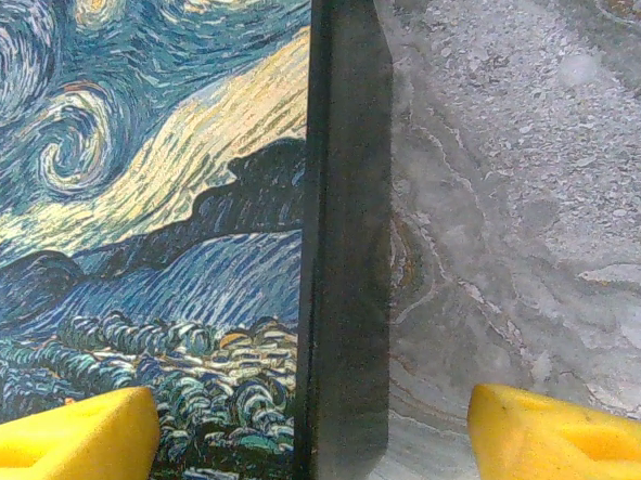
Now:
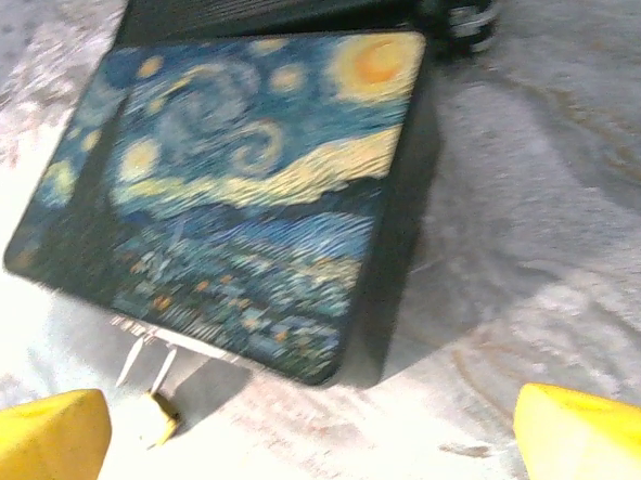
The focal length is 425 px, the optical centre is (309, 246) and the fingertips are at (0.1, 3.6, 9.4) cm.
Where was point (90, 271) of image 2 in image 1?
out of view
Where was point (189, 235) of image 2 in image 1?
out of view
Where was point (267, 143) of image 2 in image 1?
[86, 129]
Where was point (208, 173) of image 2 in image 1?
[7, 207]
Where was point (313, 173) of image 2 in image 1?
[176, 165]
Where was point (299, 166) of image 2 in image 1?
[149, 156]
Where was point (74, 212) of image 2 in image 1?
out of view
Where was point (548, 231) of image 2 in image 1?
[622, 214]
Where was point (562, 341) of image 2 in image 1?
out of view
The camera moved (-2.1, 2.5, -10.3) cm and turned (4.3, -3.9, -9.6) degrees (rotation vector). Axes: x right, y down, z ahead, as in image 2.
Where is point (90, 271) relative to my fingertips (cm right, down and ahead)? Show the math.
Same point in image 1: out of view, so can't triangulate
Estimated depth ~ 23.8 cm
Right of the camera = (x - centre x) * depth / focal length = (90 - 309) * 23.8 / 425 = -12.3 cm
Down from the camera = (y - centre y) * depth / focal length = (271 - 246) * 23.8 / 425 = 1.4 cm
From the fingertips = (right, down, depth) - fingertips = (-12.3, 1.4, 23.8) - (0.1, 3.6, 9.4) = (-12.4, -2.2, 14.4) cm
Between the fingers? no
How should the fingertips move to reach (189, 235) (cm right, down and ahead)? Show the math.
Same point in image 1: out of view, so can't triangulate
Estimated depth ~ 21.8 cm
Right of the camera = (x - centre x) * depth / focal length = (189 - 309) * 21.8 / 425 = -6.2 cm
Down from the camera = (y - centre y) * depth / focal length = (235 - 246) * 21.8 / 425 = -0.6 cm
From the fingertips = (right, down, depth) - fingertips = (-6.2, -0.6, 21.8) - (0.1, 3.6, 9.4) = (-6.3, -4.2, 12.4) cm
Between the fingers? no
